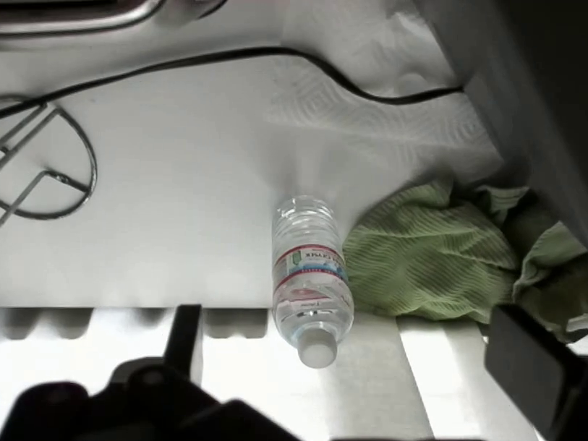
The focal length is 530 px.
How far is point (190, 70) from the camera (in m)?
0.445
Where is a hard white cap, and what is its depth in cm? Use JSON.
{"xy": [316, 345], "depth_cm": 36.3}
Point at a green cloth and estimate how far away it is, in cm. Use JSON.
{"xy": [454, 251], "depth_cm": 50.0}
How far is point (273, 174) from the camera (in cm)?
49.9
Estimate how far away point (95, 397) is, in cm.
11.5
